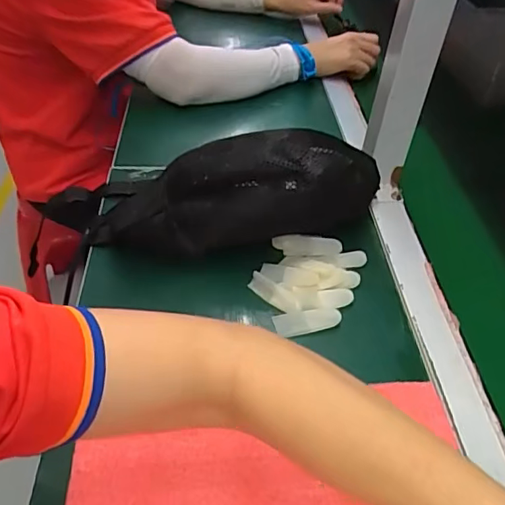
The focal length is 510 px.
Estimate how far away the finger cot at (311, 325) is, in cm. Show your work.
Opposite edges: (274, 328), (341, 315)
Physical span ≈ 6.1 cm
Span in the image = √((341 − 274)² + (328 − 315)²) = 68 px
Distance = focal length × physical span ÷ span in the image = 510 × 6.1 ÷ 68 = 45.8 cm
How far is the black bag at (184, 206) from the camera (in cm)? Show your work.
Opposite edges: (43, 217), (375, 162)
Physical span ≈ 34.6 cm
Span in the image = √((375 − 43)² + (217 − 162)²) = 337 px
Distance = focal length × physical span ÷ span in the image = 510 × 34.6 ÷ 337 = 52.4 cm
